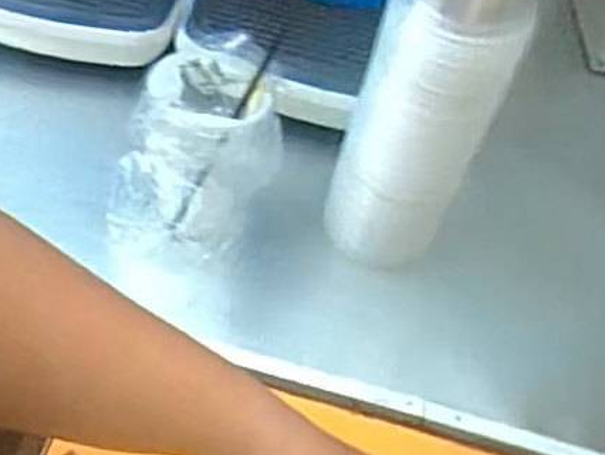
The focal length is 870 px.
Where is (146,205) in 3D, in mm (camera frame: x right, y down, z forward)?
(-121, -17, 671)

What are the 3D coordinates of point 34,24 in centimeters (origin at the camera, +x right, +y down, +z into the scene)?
(-23.0, -17.4, 71.8)

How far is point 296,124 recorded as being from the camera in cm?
75.1

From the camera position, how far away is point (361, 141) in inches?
25.03

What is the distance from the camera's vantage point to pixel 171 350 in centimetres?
40.6

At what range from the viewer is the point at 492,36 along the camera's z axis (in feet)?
1.792

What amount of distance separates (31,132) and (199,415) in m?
0.439

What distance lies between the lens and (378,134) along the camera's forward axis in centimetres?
62.5

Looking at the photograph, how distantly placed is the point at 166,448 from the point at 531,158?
598mm

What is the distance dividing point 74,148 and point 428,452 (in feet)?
1.267

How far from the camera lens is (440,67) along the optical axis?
1.863ft

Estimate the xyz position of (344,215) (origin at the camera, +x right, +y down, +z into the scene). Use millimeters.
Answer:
(31, -10, 678)

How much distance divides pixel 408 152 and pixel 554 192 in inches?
12.57

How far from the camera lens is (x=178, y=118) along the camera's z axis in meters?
0.579

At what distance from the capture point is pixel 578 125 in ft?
2.997

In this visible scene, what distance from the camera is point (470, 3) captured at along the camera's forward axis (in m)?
0.577

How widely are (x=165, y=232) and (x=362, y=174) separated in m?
0.156
